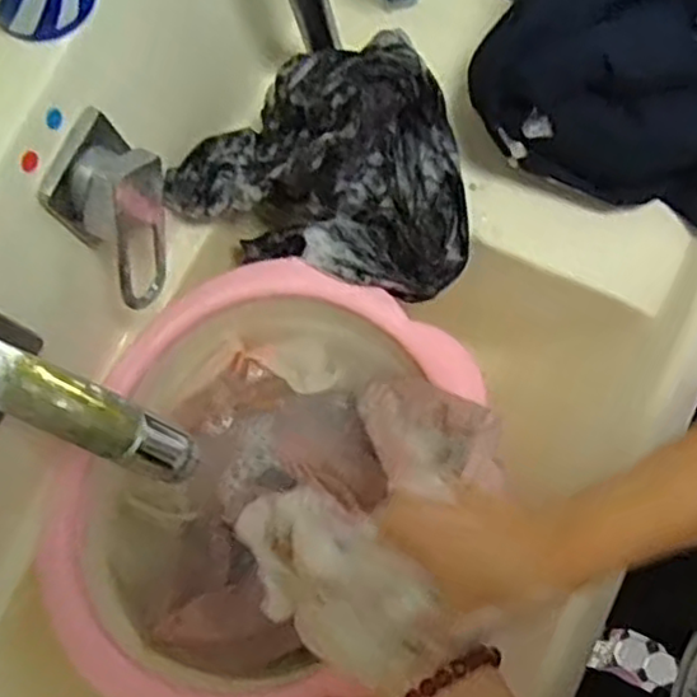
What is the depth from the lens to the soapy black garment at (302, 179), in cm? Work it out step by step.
Edges: (163, 181), (464, 181)
Actual size parallel to the image plane ~ 19.9 cm
Size in the image = 464 - 163 = 301 px
Focal length ~ 810 px
Distance from the camera = focal length * actual size / size in the image = 810 * 19.9 / 301 = 53.6 cm
